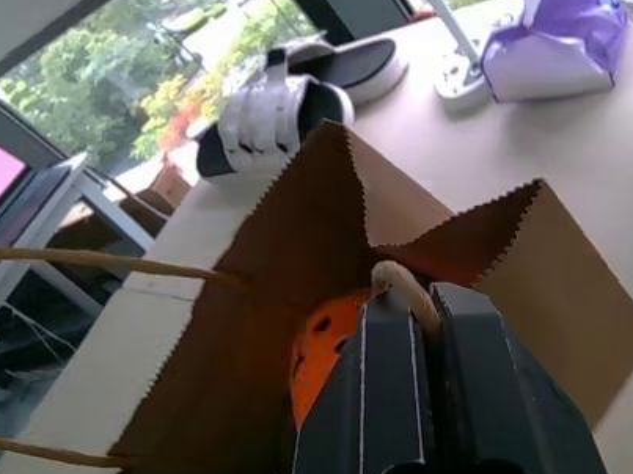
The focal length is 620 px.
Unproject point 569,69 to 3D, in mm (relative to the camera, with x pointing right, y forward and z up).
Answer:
(184, 440, 122)

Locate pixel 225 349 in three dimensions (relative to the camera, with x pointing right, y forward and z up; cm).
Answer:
(-3.3, 23.1, -4.2)

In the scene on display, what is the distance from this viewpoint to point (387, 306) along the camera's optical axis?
0.283 ft

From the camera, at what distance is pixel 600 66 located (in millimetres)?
429

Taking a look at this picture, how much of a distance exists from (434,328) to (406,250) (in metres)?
0.06

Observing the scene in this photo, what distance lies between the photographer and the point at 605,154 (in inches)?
15.37

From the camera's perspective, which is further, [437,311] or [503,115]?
[503,115]

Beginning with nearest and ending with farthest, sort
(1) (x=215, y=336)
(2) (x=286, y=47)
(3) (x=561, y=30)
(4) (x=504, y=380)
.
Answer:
(4) (x=504, y=380), (1) (x=215, y=336), (3) (x=561, y=30), (2) (x=286, y=47)

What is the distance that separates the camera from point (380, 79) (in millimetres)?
656

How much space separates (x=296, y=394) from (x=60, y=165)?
138.0 cm

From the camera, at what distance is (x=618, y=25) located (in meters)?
0.44

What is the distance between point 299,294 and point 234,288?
2.4 centimetres

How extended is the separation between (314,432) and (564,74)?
1.441 feet

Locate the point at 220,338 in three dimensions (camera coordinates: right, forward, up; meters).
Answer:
(-0.034, 0.229, -0.037)

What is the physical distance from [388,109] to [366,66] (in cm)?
7.3

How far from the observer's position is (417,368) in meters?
0.07

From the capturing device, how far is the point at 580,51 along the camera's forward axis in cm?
43.0

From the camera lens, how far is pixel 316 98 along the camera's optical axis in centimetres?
63.5

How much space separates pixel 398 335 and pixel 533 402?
2.0 cm

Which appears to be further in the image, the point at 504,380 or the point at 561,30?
the point at 561,30

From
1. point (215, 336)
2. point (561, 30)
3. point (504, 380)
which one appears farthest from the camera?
point (561, 30)

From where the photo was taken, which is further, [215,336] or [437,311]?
[215,336]

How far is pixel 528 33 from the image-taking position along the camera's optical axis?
1.464ft
